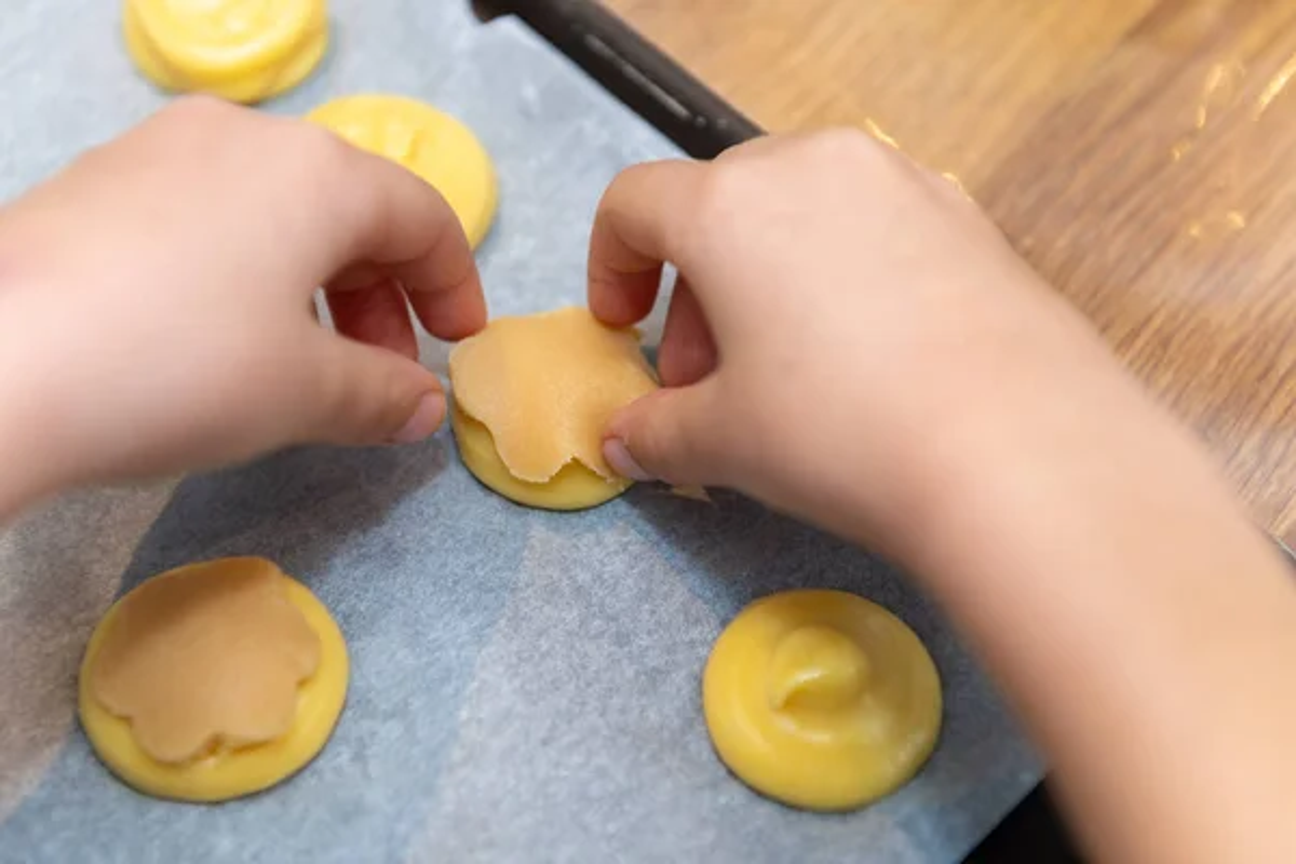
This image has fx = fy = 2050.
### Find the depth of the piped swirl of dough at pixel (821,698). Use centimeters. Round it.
It's 36 centimeters away.

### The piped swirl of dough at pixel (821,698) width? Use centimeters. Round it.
Approximately 4 centimeters.

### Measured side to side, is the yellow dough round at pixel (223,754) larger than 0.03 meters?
Yes.

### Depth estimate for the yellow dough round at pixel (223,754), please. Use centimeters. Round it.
Roughly 36 centimeters.

